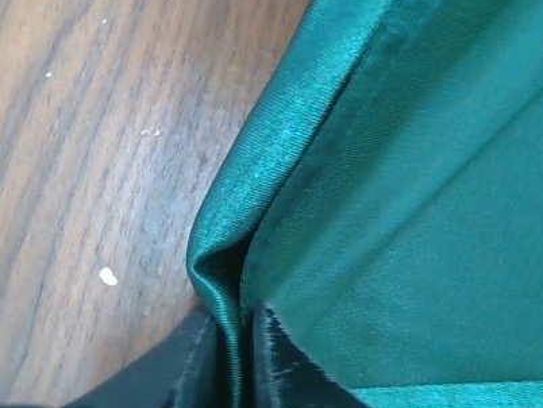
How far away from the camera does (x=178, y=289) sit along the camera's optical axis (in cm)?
16.2

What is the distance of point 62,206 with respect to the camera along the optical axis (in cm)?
16.3

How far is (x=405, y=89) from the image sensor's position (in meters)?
0.182

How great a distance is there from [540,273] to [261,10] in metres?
0.130

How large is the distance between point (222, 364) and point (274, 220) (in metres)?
0.064

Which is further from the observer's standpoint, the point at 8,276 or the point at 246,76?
the point at 246,76

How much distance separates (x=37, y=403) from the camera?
149 mm

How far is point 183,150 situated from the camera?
172 millimetres

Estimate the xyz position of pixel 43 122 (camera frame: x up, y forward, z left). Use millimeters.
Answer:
(26, 168, 73)

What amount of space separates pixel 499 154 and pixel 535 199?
0.019m

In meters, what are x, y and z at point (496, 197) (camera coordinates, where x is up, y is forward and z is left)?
(0.002, 0.176, -0.075)

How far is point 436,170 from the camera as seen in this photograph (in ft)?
0.564

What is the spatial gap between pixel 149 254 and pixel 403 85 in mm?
102

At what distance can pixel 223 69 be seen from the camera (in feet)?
0.589

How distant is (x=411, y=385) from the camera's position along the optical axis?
0.160m

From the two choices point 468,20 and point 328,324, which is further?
point 468,20

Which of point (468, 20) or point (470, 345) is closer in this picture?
point (470, 345)

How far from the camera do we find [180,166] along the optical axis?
0.170m

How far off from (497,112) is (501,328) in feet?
0.235

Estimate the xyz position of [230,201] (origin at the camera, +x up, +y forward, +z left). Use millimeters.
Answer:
(0, 139, 11)

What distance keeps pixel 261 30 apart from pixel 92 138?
6.8 cm
